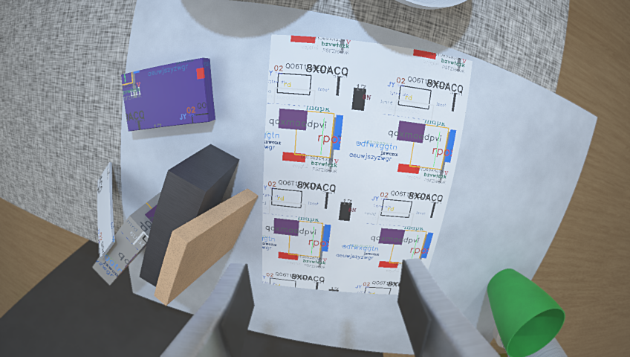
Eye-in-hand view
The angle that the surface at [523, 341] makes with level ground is 85 deg.
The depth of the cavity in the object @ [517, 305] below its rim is 0.101 metres.
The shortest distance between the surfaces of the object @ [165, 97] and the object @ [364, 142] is 0.055 metres.
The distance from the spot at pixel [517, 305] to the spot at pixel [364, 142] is 0.264 metres.
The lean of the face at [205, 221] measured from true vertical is 0 deg.
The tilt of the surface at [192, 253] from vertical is 12 deg.
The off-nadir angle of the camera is 19 deg.
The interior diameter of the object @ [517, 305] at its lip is 0.083 metres.
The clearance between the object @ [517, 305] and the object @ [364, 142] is 0.099 metres.
